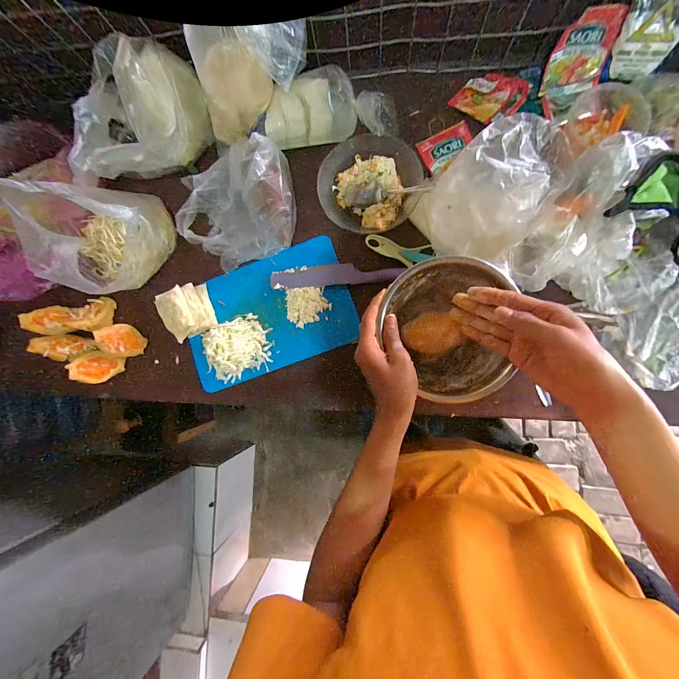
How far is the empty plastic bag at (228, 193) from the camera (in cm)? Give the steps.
Endpoints: (179, 234), (287, 159)
Real span ≈ 21.3 cm
Span in the image = √((287 − 179)² + (234 − 159)²) = 131 px
Focal length ≈ 300 px
Depth = focal length × real span / span in the image = 300 × 21.3 / 131 = 48.8 cm
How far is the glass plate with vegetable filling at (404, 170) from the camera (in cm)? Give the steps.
Endpoints: (316, 182), (424, 182)
Real span ≈ 17.4 cm
Span in the image = 424 − 316 = 108 px
Depth = focal length × real span / span in the image = 300 × 17.4 / 108 = 48.3 cm
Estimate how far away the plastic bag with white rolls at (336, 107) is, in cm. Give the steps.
Endpoints: (257, 129), (395, 110)
Real span ≈ 22.6 cm
Span in the image = √((395 − 257)² + (129 − 110)²) = 139 px
Depth = focal length × real span / span in the image = 300 × 22.6 / 139 = 48.8 cm
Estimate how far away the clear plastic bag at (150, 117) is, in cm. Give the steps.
Endpoints: (144, 37), (144, 179)
Real span ≈ 22.3 cm
Span in the image = 179 − 37 = 142 px
Depth = focal length × real span / span in the image = 300 × 22.3 / 142 = 47.1 cm
